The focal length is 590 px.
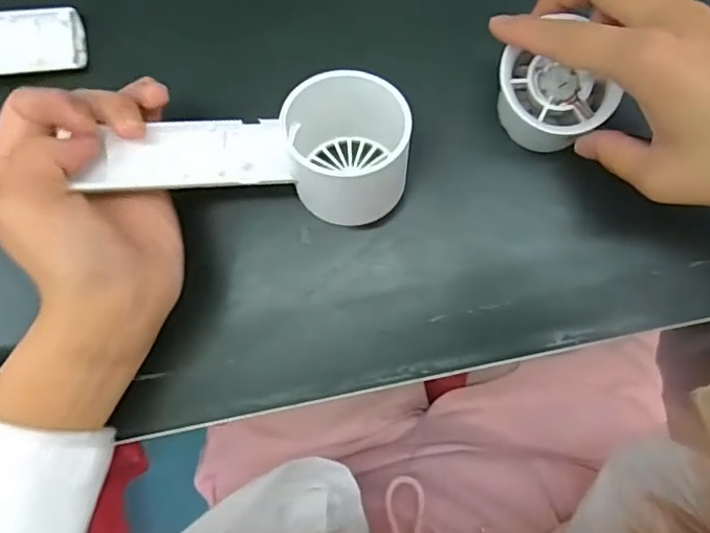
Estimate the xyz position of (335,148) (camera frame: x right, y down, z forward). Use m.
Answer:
(-0.009, -0.063, 0.314)

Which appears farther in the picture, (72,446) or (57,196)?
(72,446)

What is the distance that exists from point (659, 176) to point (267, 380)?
215 millimetres

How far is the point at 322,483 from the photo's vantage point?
0.372 metres

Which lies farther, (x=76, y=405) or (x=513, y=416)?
(x=513, y=416)

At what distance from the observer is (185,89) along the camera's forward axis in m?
0.346

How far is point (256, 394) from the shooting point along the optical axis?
0.323m

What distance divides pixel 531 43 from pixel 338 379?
0.188m

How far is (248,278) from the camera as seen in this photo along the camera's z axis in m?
0.337

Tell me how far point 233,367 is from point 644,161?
0.749 feet

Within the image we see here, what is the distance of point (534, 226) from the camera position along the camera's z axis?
0.318 meters

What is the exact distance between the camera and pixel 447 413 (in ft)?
1.616

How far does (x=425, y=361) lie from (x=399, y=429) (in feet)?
0.669

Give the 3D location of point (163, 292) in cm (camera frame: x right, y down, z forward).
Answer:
(-8.5, 1.1, 29.4)

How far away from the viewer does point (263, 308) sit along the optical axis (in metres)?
0.332

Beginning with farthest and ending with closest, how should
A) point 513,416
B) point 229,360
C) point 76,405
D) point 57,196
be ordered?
point 513,416
point 229,360
point 76,405
point 57,196

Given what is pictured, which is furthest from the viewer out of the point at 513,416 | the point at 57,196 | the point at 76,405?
the point at 513,416

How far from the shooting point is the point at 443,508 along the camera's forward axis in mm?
384

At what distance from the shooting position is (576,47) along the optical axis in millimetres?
215

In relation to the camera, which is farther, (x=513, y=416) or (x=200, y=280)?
(x=513, y=416)

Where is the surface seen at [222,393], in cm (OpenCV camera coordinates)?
(-6.5, 6.4, 32.8)

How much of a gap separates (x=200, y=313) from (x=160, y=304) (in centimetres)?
4.9

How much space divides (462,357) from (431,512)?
0.426ft
